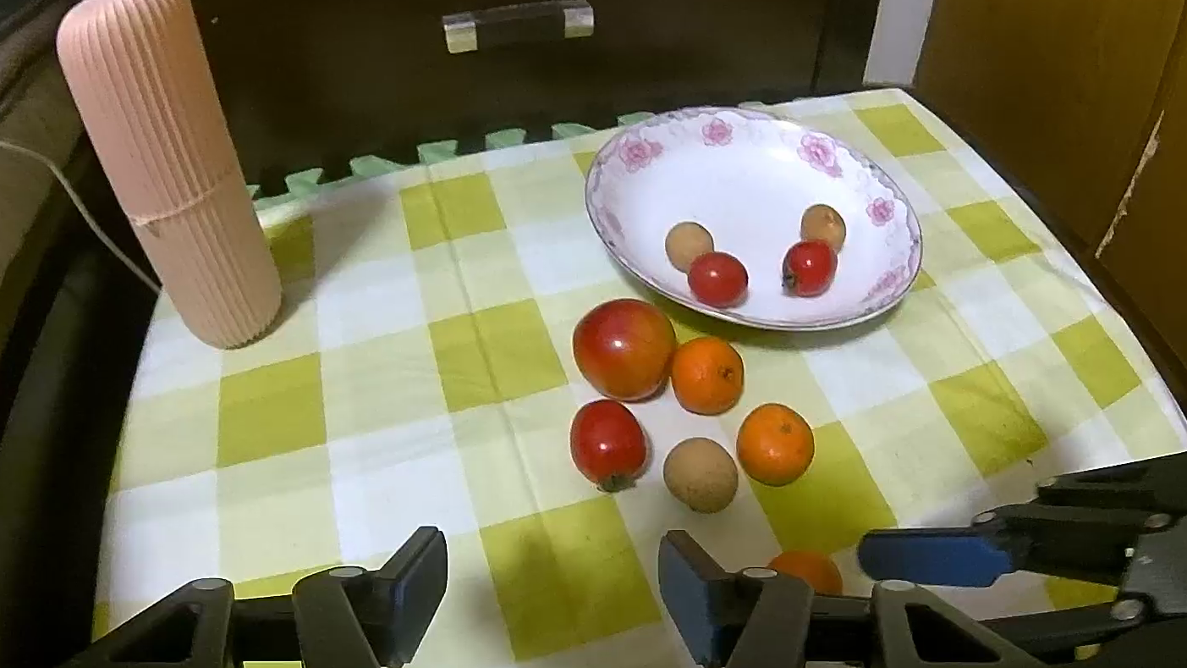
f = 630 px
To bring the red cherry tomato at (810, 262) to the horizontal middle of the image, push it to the left.
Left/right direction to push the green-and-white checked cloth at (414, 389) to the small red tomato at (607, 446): right.
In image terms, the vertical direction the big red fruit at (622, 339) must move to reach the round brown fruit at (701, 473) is down.
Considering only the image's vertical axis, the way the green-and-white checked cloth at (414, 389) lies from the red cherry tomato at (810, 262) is down.
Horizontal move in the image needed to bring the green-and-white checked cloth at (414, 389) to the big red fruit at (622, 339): right.
